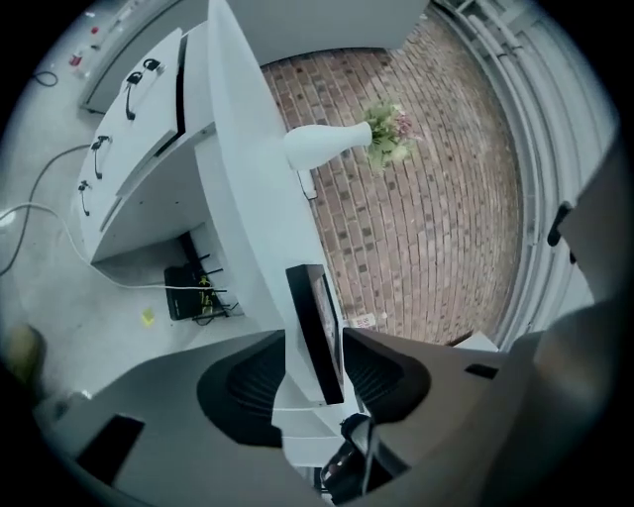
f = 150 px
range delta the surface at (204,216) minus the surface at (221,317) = -20.8 cm
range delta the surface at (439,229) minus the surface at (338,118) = 12.9 cm
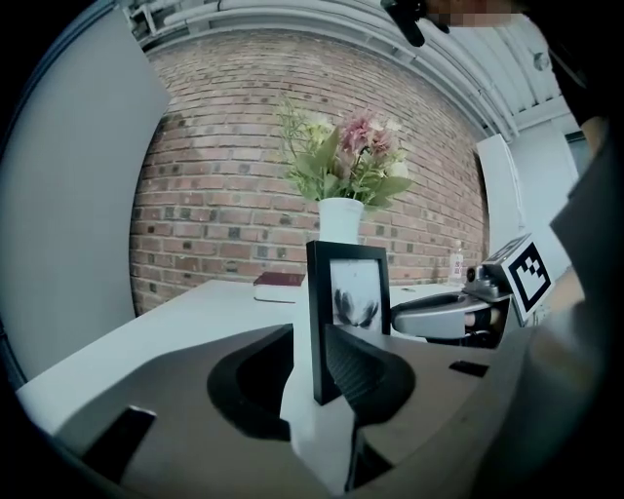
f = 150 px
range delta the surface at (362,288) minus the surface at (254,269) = -33.9 cm
